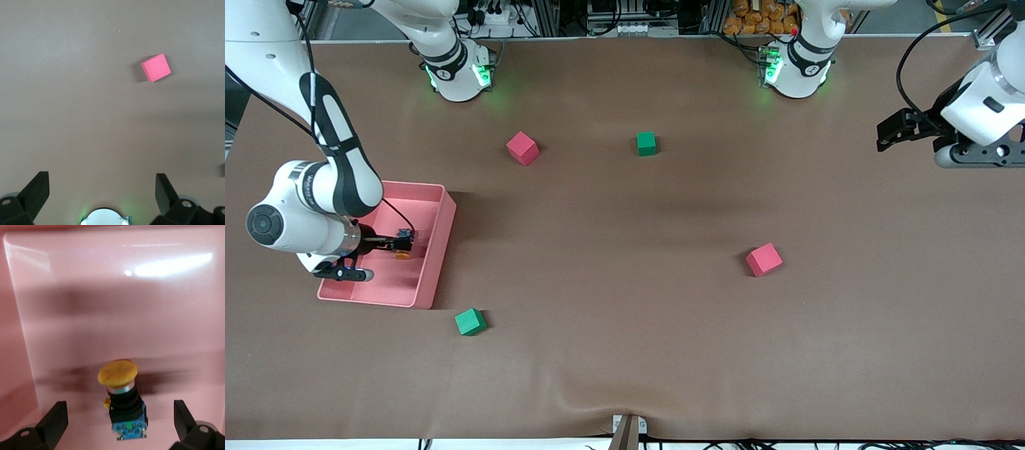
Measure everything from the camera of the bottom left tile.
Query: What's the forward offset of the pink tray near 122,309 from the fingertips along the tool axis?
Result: approximately 0.03 metres
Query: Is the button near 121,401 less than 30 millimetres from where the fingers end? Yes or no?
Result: yes
